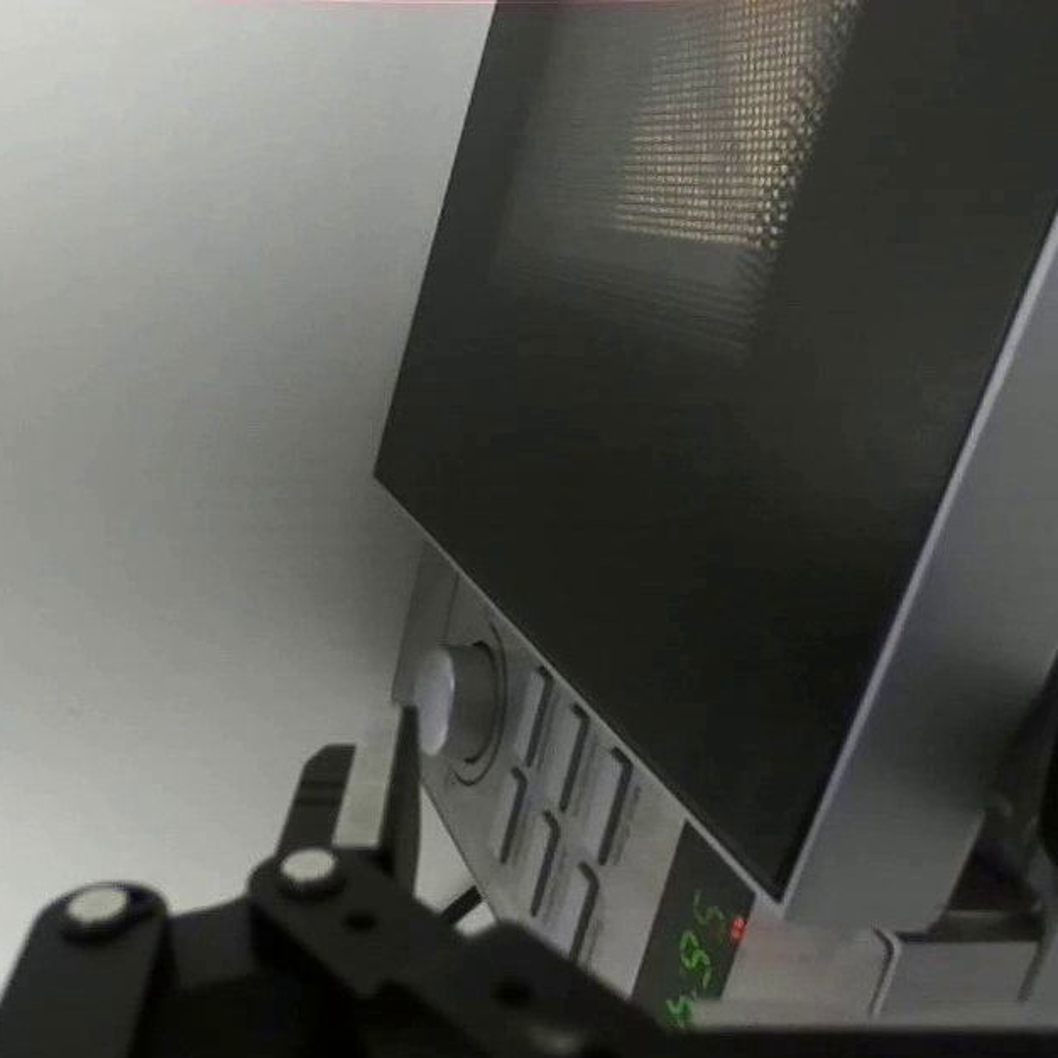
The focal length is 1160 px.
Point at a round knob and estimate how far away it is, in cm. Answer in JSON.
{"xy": [453, 687], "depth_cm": 30.2}
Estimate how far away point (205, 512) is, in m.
0.36
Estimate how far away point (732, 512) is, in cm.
18.2
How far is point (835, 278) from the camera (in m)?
0.17
